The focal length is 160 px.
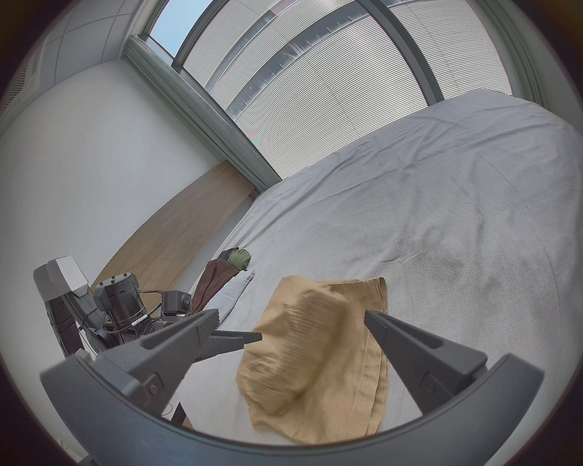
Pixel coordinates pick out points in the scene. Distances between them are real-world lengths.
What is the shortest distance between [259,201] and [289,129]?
62.7cm

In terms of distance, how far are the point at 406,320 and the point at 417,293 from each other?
3.9cm

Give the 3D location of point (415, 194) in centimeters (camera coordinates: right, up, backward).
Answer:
(27.2, 8.4, -28.1)

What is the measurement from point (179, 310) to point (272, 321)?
147 millimetres

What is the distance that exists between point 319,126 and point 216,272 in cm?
116.1

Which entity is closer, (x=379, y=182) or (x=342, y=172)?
(x=379, y=182)

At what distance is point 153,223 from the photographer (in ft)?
2.609

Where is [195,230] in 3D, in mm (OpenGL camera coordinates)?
(-654, 18, -985)

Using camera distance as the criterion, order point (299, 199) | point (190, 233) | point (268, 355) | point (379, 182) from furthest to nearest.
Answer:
point (190, 233), point (299, 199), point (379, 182), point (268, 355)

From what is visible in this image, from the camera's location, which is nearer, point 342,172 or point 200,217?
point 342,172

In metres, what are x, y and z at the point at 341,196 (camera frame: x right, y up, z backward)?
(0.161, 0.117, -0.484)

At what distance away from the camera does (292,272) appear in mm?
384

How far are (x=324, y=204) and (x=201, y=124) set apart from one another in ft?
4.418

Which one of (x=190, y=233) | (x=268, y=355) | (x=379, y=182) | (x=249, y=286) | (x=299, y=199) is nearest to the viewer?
(x=268, y=355)

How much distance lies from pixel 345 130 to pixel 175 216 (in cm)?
132.7

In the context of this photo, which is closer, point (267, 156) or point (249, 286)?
point (249, 286)

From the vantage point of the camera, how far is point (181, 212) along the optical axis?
94.8cm

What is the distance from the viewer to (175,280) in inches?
31.47

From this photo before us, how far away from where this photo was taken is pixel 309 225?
0.486 meters

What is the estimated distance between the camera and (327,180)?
66.0 cm

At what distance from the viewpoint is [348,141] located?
102.3cm

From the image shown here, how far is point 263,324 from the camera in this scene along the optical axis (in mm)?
248

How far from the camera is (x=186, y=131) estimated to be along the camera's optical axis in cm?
113.7
